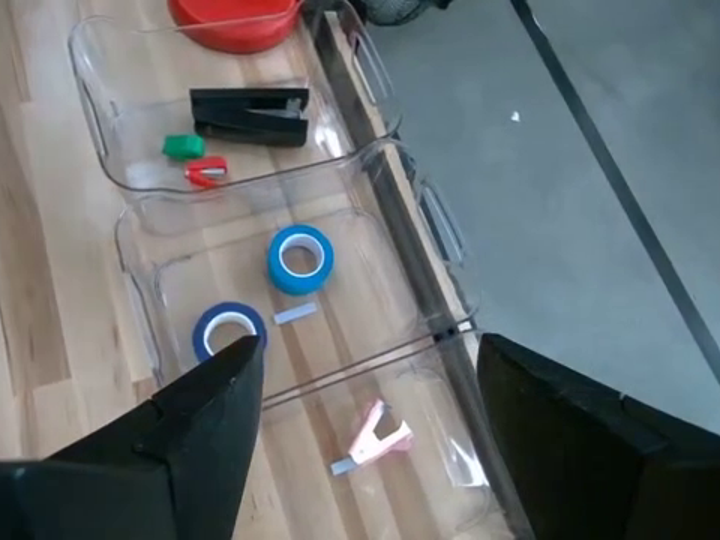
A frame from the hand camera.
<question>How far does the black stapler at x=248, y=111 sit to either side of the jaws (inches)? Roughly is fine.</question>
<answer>4in left.</answer>
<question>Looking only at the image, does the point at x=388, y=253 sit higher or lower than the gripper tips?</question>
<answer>Higher.</answer>
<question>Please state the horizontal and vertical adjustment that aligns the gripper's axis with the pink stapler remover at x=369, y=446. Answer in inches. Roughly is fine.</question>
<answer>1in right and 9in down.</answer>
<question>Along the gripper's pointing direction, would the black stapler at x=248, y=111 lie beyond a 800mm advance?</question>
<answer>No.</answer>
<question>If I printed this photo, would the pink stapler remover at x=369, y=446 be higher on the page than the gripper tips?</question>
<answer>No.</answer>
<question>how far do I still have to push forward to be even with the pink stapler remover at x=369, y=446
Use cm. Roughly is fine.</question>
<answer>24cm.</answer>
